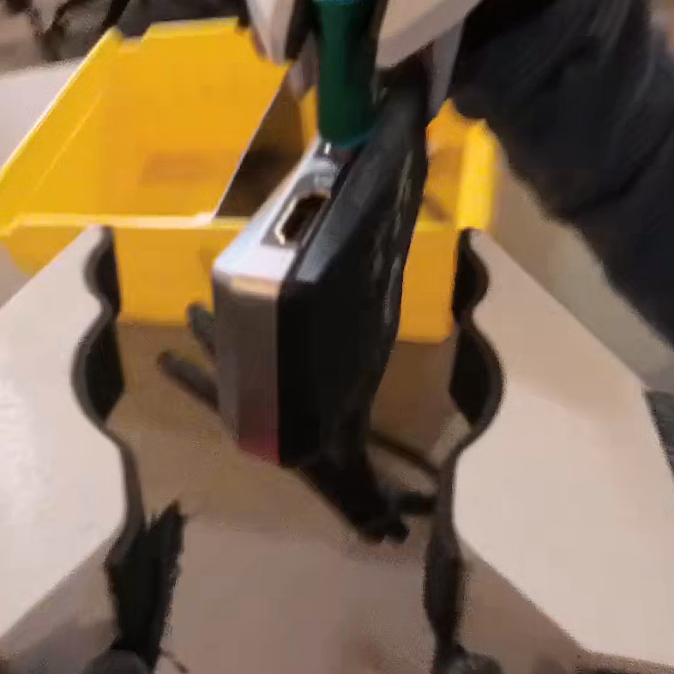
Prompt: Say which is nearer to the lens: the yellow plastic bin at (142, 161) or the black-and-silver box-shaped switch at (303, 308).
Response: The black-and-silver box-shaped switch

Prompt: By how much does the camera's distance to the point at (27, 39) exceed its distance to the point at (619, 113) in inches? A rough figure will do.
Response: 84 inches

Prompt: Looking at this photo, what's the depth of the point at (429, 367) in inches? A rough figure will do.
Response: 16 inches

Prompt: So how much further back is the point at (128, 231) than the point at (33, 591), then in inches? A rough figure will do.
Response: 12 inches

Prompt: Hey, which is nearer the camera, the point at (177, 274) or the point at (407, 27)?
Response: The point at (407, 27)

